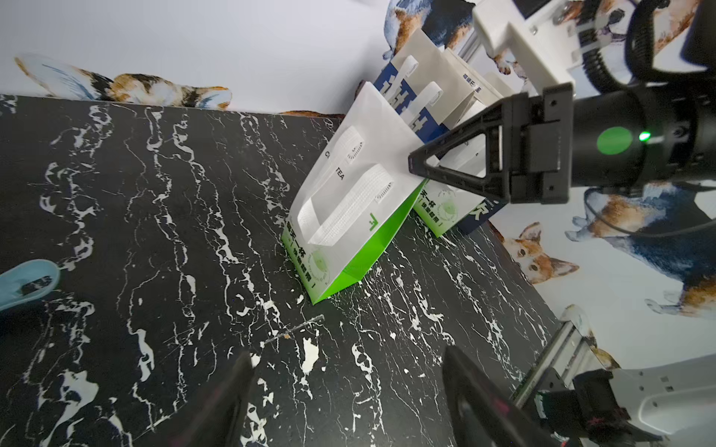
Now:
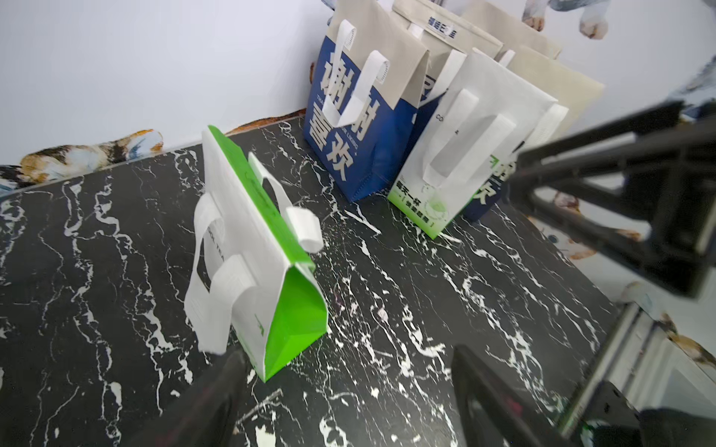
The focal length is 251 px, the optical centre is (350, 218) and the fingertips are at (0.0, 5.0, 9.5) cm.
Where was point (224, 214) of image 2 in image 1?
[366, 141]
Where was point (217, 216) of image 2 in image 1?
[363, 141]
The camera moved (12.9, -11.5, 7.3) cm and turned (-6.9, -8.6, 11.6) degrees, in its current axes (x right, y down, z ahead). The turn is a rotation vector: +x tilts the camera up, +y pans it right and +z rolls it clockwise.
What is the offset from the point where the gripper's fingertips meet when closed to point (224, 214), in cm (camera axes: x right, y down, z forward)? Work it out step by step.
Same point in image 1: (366, 141)
Lens distortion: small
Corrected for the turn = (366, 141) rotated by (6.9, 8.6, -11.6) degrees = (386, 99)
Parallax in x = 386 - 224 = 162 px
Pixels from centre = 386 - 350 = 36 px
Depth = (focal length × move right - pixels from centre × move ahead) / parallax = (251 × 12.9 - 36 × 7.3) / 162 = (3237.9 - 262.8) / 162 = 2975.1 / 162 = 18.4 cm
Right of the camera = (x - centre x) × depth / focal length = (224 - 350) × 18.4 / 251 = -9.2 cm
Down from the camera = (y - centre y) × depth / focal length = (214 - 218) × 18.4 / 251 = -0.3 cm
Offset = (right, down, depth) - fingertips = (-9.2, -0.3, 18.4) - (0.0, 5.0, 9.5) = (-9.2, -5.3, 8.9) cm
If I closed now, would that point be between the fingertips? no
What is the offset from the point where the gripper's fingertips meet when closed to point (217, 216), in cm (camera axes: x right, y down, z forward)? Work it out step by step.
Same point in image 1: (363, 141)
Lens distortion: small
Corrected for the turn = (363, 141) rotated by (6.9, 8.6, -11.6) degrees = (383, 100)
Parallax in x = 383 - 217 = 166 px
Pixels from centre = 383 - 350 = 33 px
Depth = (focal length × move right - pixels from centre × move ahead) / parallax = (251 × 12.9 - 33 × 7.3) / 166 = (3237.9 - 240.9) / 166 = 2997 / 166 = 18.1 cm
Right of the camera = (x - centre x) × depth / focal length = (217 - 350) × 18.1 / 251 = -9.6 cm
Down from the camera = (y - centre y) × depth / focal length = (216 - 218) × 18.1 / 251 = -0.1 cm
Offset = (right, down, depth) - fingertips = (-9.6, -0.1, 18.1) - (0.0, 5.0, 9.5) = (-9.6, -5.1, 8.6) cm
If I closed now, would that point be between the fingertips? no
